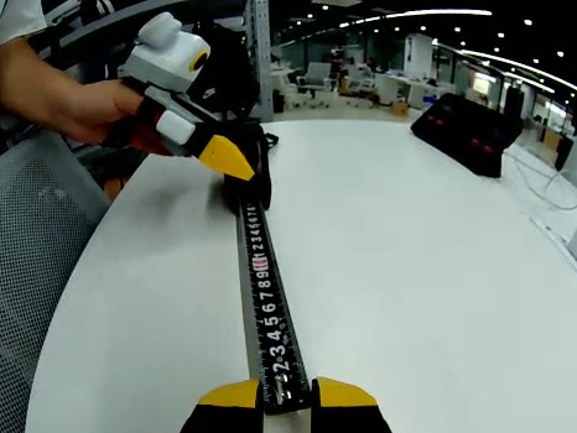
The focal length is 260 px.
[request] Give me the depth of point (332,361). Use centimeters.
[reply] 13.6 cm.
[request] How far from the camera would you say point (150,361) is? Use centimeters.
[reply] 13.3 cm.
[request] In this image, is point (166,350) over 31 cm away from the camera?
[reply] No.
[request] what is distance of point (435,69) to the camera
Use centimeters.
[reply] 429.4 cm.
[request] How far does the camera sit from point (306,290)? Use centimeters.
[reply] 18.5 cm.
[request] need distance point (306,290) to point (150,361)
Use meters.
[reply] 0.122 m.
